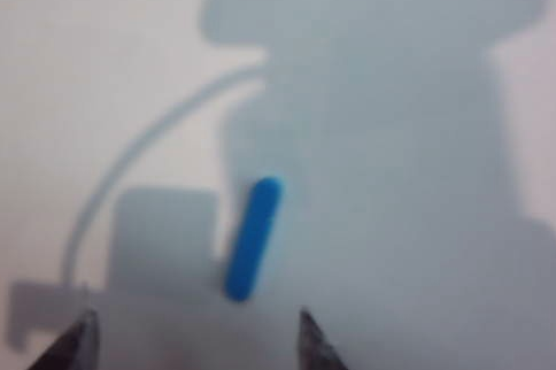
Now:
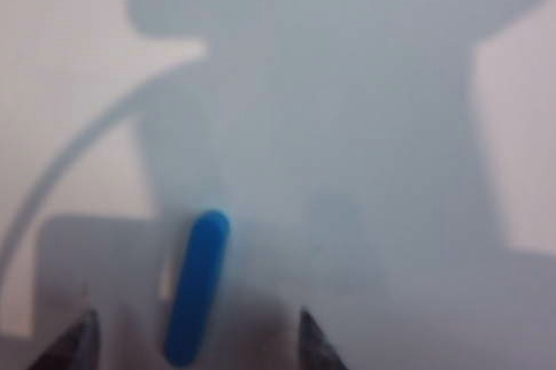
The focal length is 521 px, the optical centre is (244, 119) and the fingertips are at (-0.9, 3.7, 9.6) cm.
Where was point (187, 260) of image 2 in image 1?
[247, 214]
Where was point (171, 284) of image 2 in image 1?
[232, 236]
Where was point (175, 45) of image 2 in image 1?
[241, 52]
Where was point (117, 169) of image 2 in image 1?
[188, 148]
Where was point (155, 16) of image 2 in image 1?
[226, 30]
